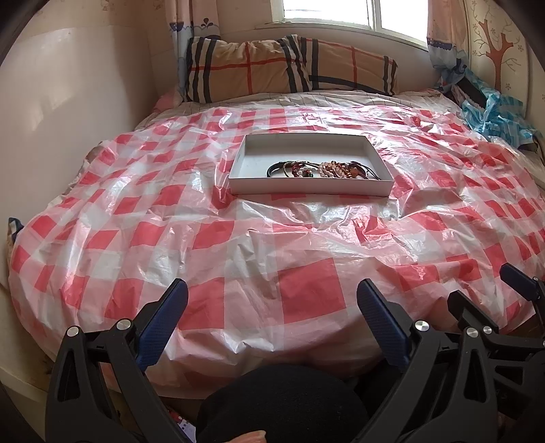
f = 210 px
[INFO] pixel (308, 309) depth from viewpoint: 174 mm
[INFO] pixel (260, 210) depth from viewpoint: 316 mm
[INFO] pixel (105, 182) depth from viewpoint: 400 mm
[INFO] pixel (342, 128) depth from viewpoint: 549 mm
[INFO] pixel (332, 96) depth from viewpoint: 811 mm
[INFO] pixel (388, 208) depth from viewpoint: 311 mm
